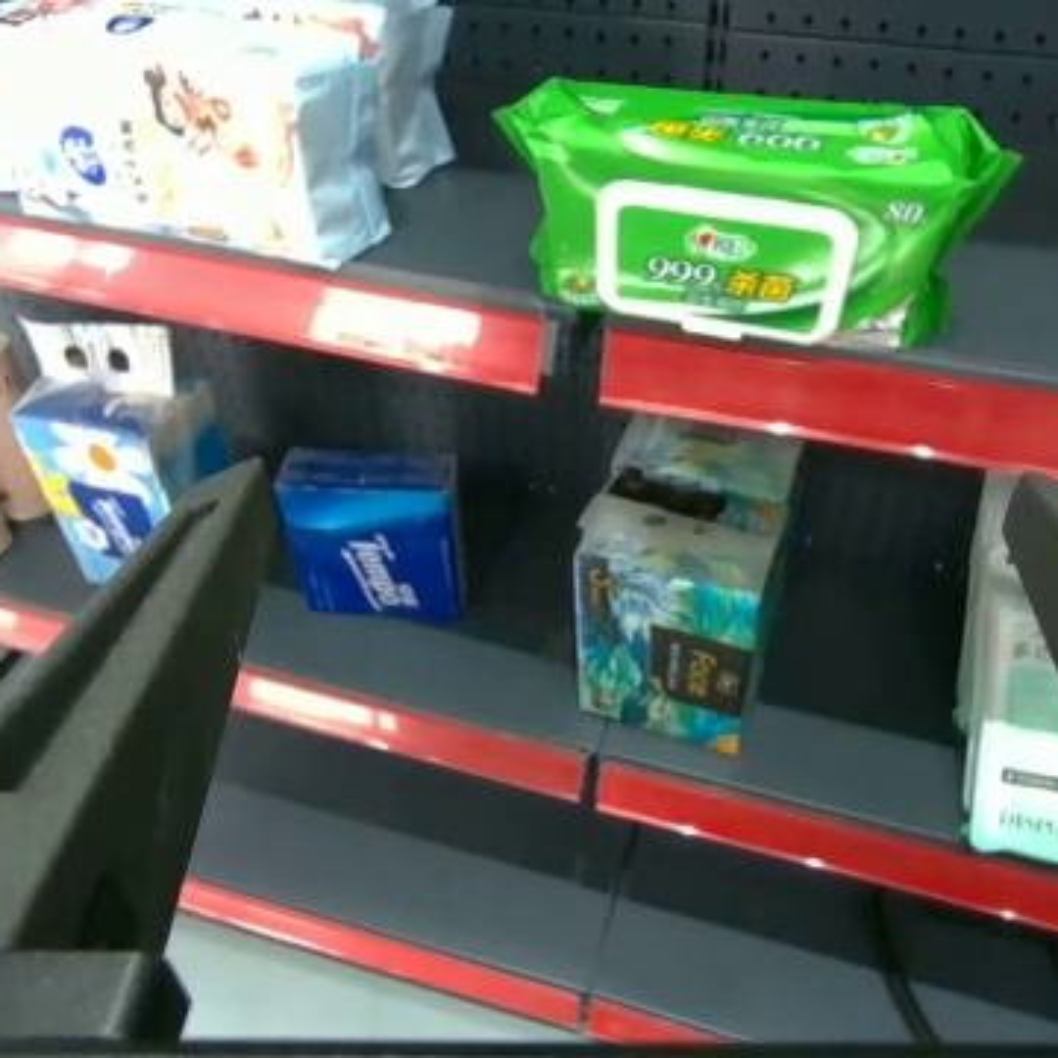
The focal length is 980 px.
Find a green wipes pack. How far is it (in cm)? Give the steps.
Pixel: (756, 216)
Edges: (544, 202), (964, 232)
Apparent span = sqrt((964 - 544)^2 + (232 - 202)^2) = 421 px
True span: about 18.4 cm
Depth = focal length * true span / apparent span = 980 * 18.4 / 421 = 42.8 cm
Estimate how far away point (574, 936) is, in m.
1.011
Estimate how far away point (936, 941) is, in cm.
101.3
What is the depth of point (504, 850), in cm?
108.2
